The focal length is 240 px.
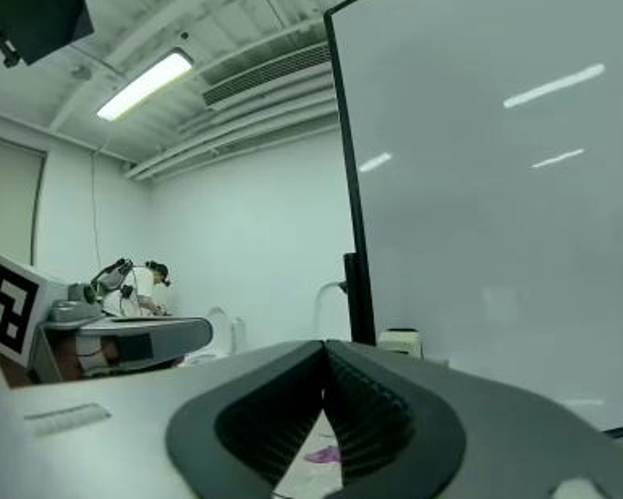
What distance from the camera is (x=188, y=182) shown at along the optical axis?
2998 millimetres

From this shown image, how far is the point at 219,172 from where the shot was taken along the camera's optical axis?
279.7 centimetres

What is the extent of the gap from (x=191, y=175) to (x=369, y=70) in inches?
124.84

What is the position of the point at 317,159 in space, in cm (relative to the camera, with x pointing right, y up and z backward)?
(6.0, 88.9, -231.6)

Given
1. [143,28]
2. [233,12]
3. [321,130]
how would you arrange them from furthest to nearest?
[321,130]
[233,12]
[143,28]

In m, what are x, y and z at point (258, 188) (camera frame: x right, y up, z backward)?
(-0.587, 0.654, -2.582)

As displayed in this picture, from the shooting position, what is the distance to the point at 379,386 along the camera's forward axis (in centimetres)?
7.6

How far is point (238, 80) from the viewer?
1.70m

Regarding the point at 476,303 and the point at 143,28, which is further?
the point at 143,28

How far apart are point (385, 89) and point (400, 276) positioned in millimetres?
317

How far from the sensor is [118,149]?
2655 millimetres

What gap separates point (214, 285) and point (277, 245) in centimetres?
98.4

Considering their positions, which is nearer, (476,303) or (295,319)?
(476,303)

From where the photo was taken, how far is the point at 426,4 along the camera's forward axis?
11.43 inches

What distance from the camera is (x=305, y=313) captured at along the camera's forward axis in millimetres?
2396

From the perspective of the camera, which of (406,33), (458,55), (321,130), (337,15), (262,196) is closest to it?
(458,55)

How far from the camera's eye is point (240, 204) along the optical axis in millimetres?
2669

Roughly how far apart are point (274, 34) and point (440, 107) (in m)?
1.62

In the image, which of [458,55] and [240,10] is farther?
[240,10]

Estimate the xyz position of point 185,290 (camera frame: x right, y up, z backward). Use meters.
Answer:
(-1.628, -0.555, -3.003)

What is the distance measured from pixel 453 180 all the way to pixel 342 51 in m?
0.36

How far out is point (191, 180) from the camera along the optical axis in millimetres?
2975

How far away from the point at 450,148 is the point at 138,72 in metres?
2.54
